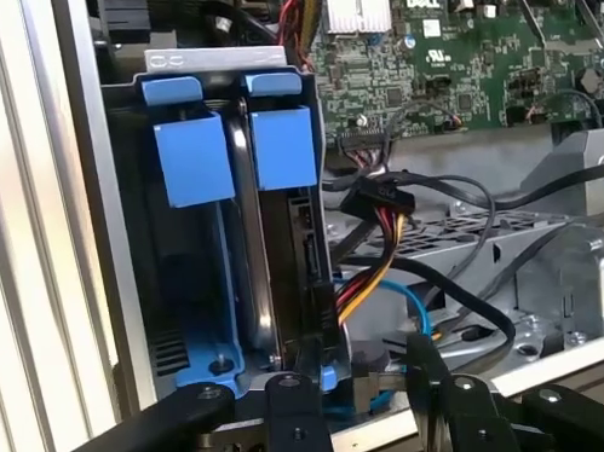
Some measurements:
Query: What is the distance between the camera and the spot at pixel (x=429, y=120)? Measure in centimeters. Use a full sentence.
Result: From the viewpoint of this photo, the spot at pixel (x=429, y=120) is 33.3 centimeters away.
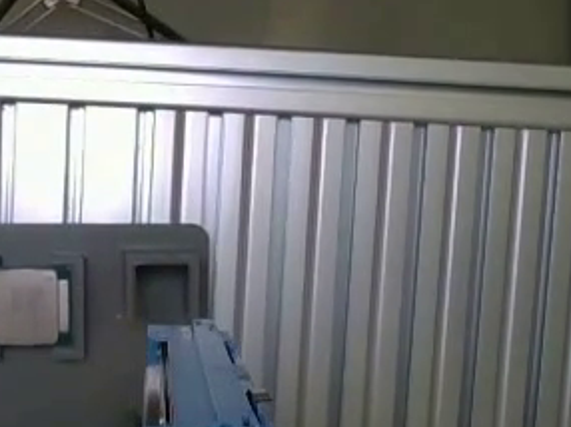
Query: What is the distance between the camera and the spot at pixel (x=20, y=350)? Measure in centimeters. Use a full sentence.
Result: From the viewpoint of this photo, the spot at pixel (x=20, y=350) is 42.7 centimeters away.
